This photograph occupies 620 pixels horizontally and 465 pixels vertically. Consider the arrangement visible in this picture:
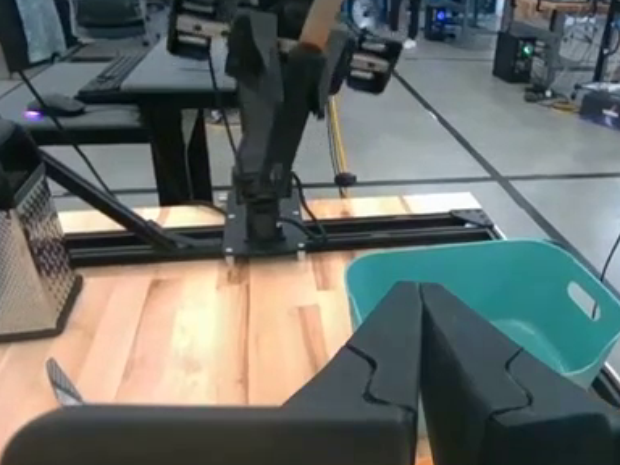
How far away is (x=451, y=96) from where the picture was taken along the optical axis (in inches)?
182.85

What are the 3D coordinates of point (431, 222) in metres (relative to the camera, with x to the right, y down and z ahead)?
(0.212, -0.018, 0.884)

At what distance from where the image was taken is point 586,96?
408.5 centimetres

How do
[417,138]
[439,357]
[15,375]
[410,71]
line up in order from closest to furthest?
[439,357] → [15,375] → [417,138] → [410,71]

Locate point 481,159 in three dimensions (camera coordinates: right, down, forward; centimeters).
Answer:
(115.4, -49.2, 336.9)

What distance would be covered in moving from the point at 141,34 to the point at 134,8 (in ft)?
0.731

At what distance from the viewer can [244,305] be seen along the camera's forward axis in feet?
2.352

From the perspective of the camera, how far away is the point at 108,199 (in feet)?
2.502

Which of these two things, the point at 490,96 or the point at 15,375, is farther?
the point at 490,96

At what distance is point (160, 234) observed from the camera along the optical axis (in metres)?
0.793

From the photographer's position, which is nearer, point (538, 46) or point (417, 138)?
point (417, 138)

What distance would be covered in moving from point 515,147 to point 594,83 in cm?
170.7

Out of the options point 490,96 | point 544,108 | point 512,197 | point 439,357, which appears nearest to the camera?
point 439,357

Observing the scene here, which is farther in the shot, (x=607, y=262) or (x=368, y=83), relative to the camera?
(x=607, y=262)

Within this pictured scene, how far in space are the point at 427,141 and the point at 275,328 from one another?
3.229 meters

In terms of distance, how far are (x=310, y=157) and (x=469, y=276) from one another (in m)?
2.840

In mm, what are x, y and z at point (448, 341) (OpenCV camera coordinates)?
(21, 17, 78)

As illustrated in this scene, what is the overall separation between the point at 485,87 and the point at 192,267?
4.782 metres

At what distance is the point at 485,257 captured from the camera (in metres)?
0.618

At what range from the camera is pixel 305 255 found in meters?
0.820

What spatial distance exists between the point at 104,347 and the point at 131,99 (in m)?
0.679

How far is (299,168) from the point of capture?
3.255 meters

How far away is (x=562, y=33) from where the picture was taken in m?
4.619
